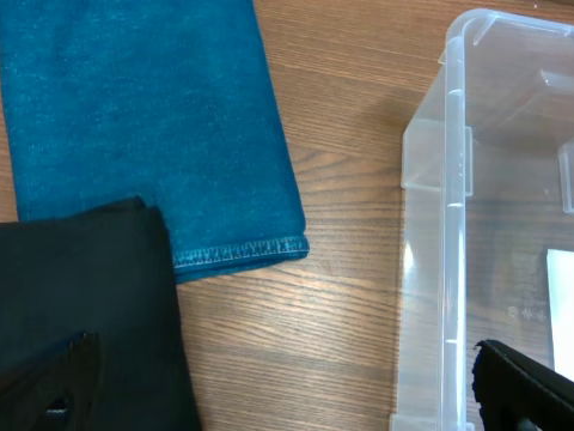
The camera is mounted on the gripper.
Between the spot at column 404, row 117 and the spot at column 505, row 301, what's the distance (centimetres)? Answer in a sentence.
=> A string stretched from the spot at column 404, row 117 to the spot at column 505, row 301 would measure 20.4 cm.
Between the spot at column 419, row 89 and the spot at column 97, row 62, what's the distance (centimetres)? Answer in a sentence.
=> A string stretched from the spot at column 419, row 89 to the spot at column 97, row 62 would measure 31.6 cm.
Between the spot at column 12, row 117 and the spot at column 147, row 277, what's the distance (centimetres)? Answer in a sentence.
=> A string stretched from the spot at column 12, row 117 to the spot at column 147, row 277 would measure 18.6 cm.
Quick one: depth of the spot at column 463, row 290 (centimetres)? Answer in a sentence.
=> The distance from the camera to the spot at column 463, row 290 is 22.4 cm.
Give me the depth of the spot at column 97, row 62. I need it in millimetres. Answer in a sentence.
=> The spot at column 97, row 62 has a depth from the camera of 329 mm.
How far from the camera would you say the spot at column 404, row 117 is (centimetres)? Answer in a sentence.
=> The estimated depth of the spot at column 404, row 117 from the camera is 40.5 cm.
